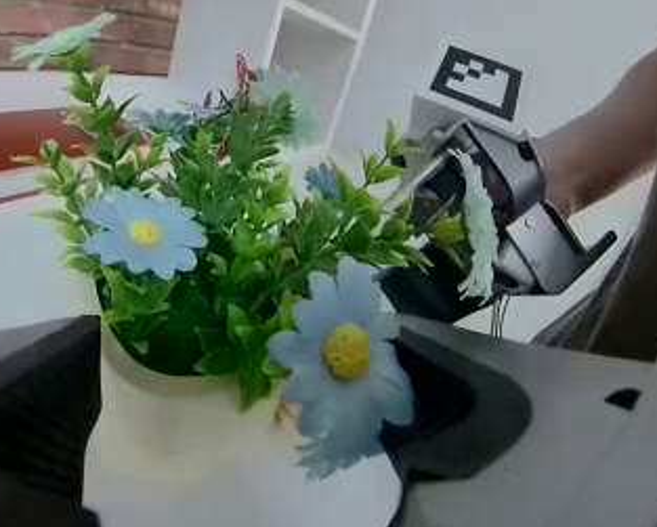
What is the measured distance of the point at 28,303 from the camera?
0.157m

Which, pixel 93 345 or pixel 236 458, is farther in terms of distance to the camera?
pixel 236 458

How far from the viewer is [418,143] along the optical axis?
205mm

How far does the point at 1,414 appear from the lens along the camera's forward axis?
0.045m

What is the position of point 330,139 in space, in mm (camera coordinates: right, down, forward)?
(13, -269, 674)

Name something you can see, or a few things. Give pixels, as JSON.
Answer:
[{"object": "white flower pot", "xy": [160, 418]}]

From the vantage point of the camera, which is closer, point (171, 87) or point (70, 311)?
point (70, 311)

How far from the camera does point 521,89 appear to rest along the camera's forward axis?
0.553 ft

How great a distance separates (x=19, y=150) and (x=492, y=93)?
0.402m

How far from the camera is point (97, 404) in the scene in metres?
0.090

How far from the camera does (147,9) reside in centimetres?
39.8

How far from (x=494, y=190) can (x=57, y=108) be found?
0.511 meters

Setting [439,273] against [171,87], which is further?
[171,87]

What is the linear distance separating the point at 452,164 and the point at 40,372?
197 millimetres

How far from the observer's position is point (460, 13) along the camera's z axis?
27.08 inches

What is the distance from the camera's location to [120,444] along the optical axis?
14.1 centimetres

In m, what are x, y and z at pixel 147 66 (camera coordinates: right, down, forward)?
(-0.355, -0.389, 0.480)

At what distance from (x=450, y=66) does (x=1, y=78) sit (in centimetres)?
53.7
